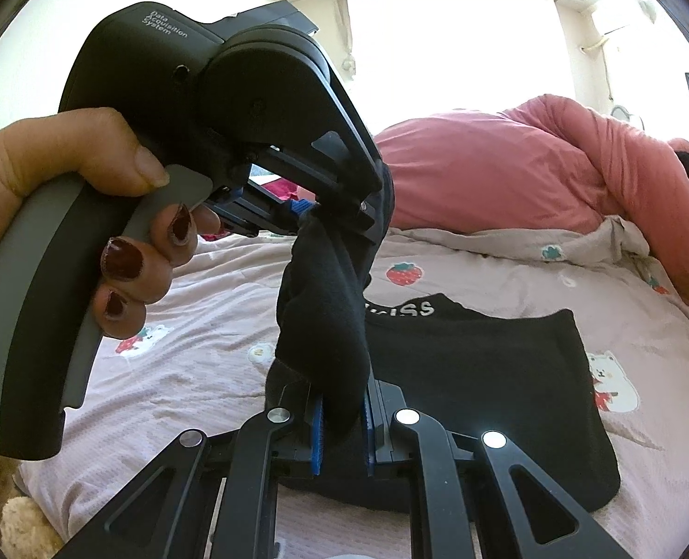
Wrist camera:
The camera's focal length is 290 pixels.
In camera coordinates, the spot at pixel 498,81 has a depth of 1.855 m.
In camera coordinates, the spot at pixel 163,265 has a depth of 0.070 m.
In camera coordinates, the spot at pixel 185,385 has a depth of 0.249 m.
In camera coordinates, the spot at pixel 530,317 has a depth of 0.270 m.
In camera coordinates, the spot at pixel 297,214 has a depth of 0.162 m.
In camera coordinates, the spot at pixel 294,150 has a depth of 0.094 m.
